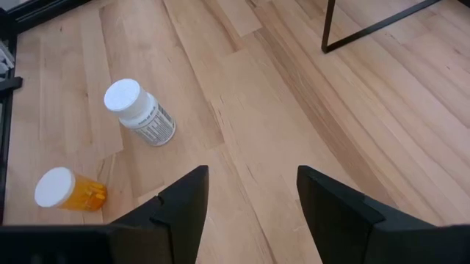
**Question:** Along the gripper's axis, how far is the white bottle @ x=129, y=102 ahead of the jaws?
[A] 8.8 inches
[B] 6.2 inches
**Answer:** B

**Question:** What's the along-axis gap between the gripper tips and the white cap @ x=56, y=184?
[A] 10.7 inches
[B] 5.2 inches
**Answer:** B

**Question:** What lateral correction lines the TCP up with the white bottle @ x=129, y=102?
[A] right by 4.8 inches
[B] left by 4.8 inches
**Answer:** B

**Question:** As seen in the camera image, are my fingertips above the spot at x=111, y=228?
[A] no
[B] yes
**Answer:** B

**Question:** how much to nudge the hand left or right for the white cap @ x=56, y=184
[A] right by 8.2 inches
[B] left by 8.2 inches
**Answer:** B

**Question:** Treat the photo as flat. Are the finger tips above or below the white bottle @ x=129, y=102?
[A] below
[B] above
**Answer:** A

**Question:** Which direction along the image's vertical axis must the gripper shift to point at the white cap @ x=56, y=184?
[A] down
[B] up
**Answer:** A

